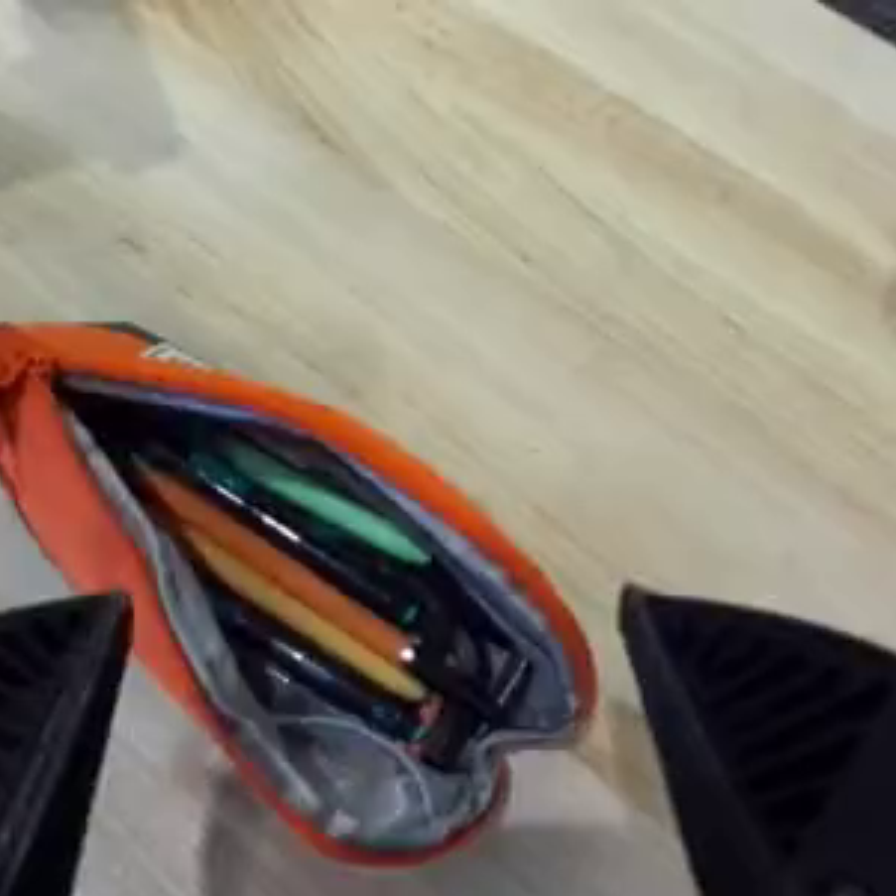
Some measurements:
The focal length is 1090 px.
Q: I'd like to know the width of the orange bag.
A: ~9.2 cm
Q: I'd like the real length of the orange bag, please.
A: ~20.3 cm
